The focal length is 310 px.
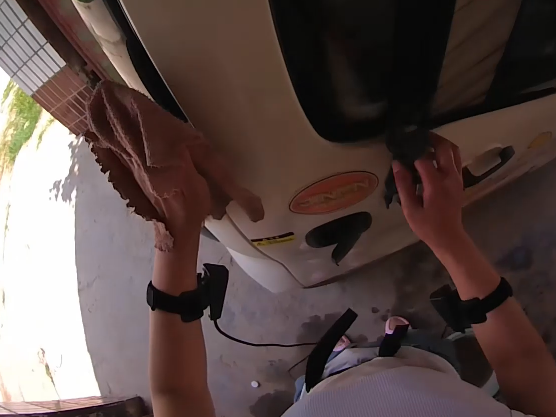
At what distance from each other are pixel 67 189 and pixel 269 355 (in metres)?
1.738

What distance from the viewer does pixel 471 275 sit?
12.08 inches

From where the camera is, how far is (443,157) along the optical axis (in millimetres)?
315

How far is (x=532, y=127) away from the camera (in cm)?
46.6

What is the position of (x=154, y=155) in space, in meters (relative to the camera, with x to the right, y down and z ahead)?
(-0.092, -0.036, 0.210)

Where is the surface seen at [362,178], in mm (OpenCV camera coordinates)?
(127, -45, 449)

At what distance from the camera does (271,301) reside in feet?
4.445

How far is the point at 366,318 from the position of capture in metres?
1.207

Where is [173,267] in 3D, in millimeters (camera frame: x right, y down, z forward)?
(-113, 64, 315)

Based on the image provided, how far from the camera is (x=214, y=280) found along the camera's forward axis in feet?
1.224

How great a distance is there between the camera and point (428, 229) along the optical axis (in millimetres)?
320

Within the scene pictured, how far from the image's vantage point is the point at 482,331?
0.980 ft

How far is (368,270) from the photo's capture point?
1.386m

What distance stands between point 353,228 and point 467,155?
0.248 meters
